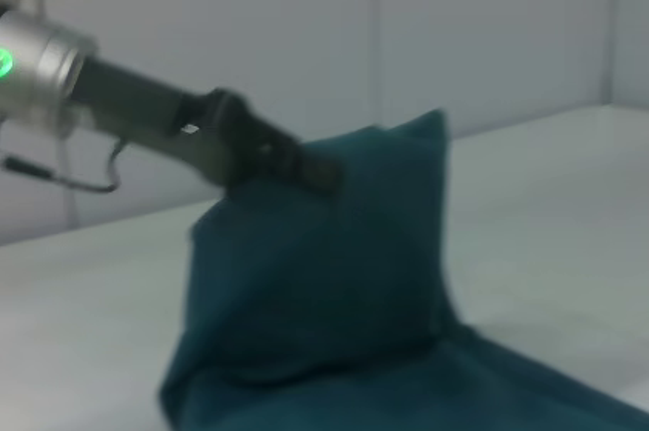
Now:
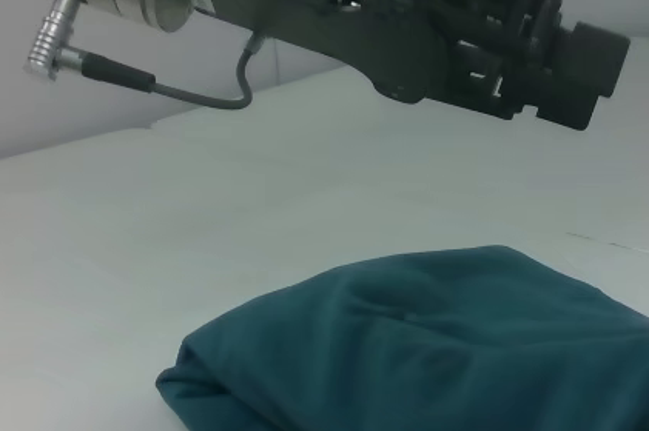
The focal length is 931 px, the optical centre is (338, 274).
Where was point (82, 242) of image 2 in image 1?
[168, 323]
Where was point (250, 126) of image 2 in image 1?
hidden
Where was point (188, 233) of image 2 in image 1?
hidden
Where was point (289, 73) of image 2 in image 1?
hidden
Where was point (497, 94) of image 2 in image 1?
moved
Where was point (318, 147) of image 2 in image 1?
hidden
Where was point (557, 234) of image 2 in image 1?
out of view
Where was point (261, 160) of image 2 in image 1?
hidden
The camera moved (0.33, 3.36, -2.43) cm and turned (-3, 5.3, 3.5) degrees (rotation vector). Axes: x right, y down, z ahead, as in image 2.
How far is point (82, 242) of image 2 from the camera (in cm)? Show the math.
In image 1: (168, 323)
Lens distortion: small
Corrected for the turn = (168, 323) rotated by (3, -5.3, -3.5) degrees = (80, 288)
Parallax in y = 288 - 242 = 46 px
Pixels from centre = 288 - 274 = 14 px
Depth = (focal length * move down - pixels from centre * move ahead) / parallax = (931 * 3.36 - 14 * (-2.43)) / 46 = (3128.16 - (-34.02)) / 46 = 3162.18 / 46 = 68.7 cm
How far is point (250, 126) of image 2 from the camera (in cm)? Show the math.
In image 1: hidden, so can't triangulate
Depth ~ 98.2 cm
